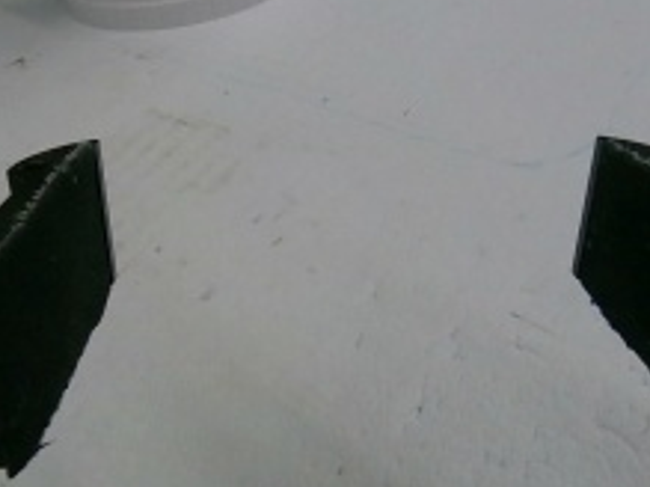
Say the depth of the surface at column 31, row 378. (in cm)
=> Around 8.3 cm.
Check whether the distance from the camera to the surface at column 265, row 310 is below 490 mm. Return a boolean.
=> True
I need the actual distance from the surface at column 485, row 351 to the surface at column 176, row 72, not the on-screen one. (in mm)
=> Around 214 mm.
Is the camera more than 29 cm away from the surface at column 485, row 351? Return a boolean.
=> False
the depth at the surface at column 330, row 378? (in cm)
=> Maybe 18.8 cm.
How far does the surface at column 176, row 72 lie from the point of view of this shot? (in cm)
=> Roughly 32.1 cm from the viewpoint.
